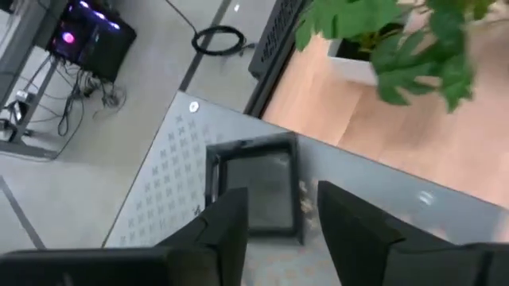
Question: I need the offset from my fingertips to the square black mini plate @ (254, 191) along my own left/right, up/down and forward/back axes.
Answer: left by 1.1 cm, then down by 3.0 cm, then forward by 5.1 cm

